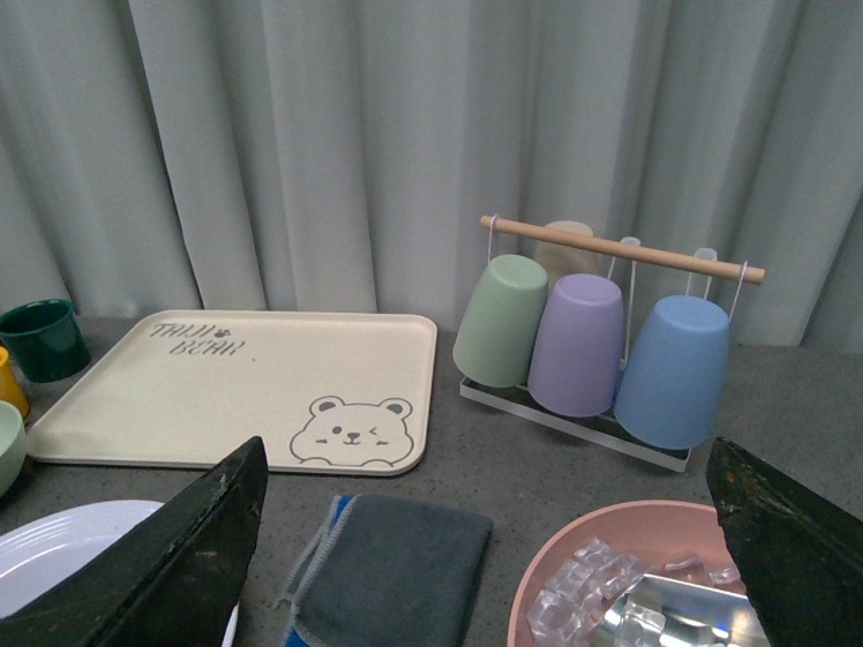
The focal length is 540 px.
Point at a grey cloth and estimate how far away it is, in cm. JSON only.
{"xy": [391, 572], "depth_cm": 38.1}
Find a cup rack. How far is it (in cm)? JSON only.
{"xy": [631, 251], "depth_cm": 48.9}
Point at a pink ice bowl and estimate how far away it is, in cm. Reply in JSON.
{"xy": [550, 560], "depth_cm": 31.3}
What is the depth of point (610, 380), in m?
0.456
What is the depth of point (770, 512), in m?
0.083
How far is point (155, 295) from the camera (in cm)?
71.7
